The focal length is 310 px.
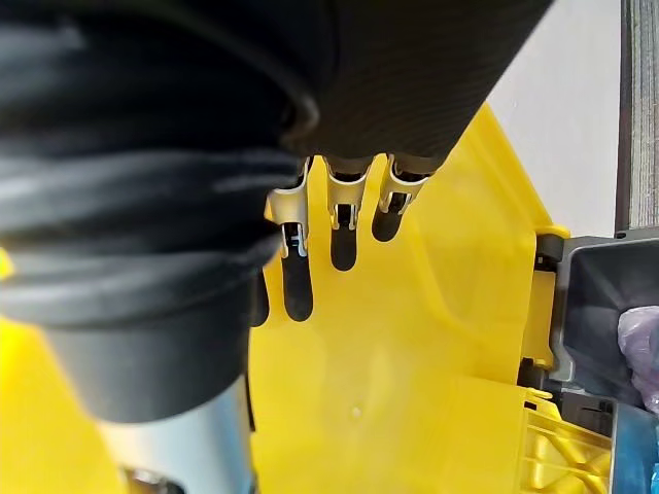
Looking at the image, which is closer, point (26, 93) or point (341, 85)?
point (26, 93)

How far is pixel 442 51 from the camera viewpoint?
0.184 feet

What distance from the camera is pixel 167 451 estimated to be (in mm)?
64

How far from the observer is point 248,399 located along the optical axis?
8.1 centimetres

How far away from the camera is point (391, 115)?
0.238 feet

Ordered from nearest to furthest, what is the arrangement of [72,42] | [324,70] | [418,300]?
[72,42], [324,70], [418,300]

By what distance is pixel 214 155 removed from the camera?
5.1 centimetres

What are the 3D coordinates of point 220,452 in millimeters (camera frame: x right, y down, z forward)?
(-23, 44, 71)

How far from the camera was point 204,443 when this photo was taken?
67 mm

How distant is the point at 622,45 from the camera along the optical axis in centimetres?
68.7

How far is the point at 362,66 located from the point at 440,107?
0.023 meters

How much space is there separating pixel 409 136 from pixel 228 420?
8.2 cm

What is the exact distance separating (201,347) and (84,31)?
0.170 ft

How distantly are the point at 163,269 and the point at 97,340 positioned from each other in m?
0.018

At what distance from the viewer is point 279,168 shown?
6.4 centimetres

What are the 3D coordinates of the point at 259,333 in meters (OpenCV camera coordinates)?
(-0.035, 0.042, 0.178)

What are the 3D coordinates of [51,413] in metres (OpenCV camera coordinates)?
(-0.115, 0.065, 0.132)

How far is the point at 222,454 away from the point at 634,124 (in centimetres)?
93.8

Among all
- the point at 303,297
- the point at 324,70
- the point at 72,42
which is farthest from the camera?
the point at 303,297

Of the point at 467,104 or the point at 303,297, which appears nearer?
the point at 467,104

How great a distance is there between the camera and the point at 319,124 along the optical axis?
0.072 meters
